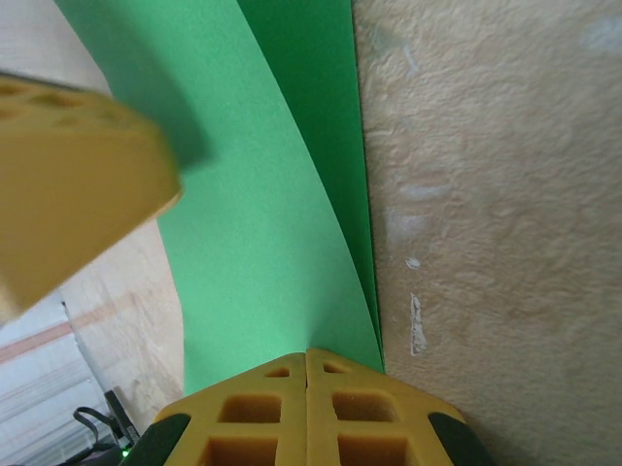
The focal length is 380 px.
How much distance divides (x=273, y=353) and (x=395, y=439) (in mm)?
52

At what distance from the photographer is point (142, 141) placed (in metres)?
0.074

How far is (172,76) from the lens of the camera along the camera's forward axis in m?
0.094

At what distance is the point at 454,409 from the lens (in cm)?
6.5

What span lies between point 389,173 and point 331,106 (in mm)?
14

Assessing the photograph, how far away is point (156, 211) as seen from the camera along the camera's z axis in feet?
0.262

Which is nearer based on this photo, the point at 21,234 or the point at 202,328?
the point at 21,234

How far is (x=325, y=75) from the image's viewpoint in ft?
0.191

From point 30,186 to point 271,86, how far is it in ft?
0.145

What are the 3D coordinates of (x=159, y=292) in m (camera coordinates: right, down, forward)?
(-0.067, 0.028, 0.173)

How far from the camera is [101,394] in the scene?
582 millimetres

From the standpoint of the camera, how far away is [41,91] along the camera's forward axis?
0.087m

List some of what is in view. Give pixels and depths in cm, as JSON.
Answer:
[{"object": "sheet", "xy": [263, 223], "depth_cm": 8.6}]

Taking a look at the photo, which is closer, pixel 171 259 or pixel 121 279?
pixel 171 259

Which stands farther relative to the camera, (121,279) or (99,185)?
(121,279)

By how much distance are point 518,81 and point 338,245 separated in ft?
0.125

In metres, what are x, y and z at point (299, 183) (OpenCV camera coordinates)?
(-0.002, -0.009, 0.072)

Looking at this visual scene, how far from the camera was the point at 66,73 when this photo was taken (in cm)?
16.6
